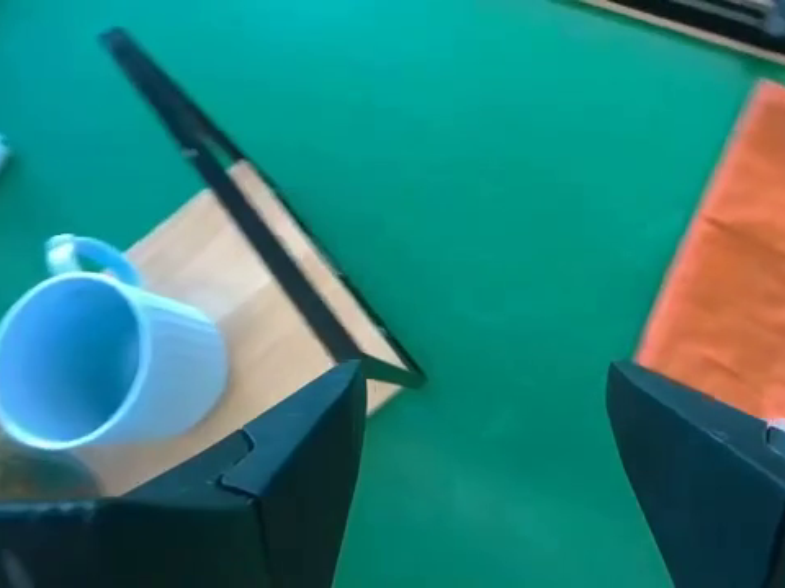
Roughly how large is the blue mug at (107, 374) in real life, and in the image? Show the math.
True size ≈ 10.9 cm
Opposite edges: (12, 308), (186, 429)
Size in pixels = √((186 − 12)² + (429 − 308)²) = 212 px
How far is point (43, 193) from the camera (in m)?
0.462
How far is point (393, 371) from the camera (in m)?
0.266
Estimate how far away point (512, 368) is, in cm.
37.5
